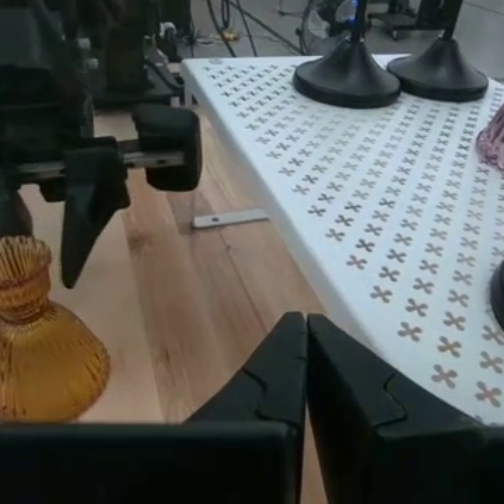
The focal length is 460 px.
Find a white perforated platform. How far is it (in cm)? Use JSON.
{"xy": [399, 217], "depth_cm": 17.5}
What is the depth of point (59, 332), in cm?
24.1
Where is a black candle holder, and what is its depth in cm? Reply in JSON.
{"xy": [343, 79], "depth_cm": 27.0}
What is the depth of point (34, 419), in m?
0.238
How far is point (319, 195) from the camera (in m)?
0.184
